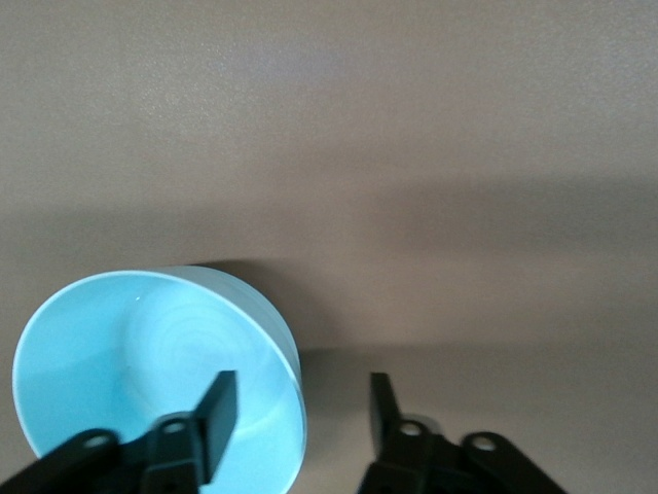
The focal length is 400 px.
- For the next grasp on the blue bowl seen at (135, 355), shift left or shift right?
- Left
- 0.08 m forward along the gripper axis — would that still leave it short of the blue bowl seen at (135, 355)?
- No
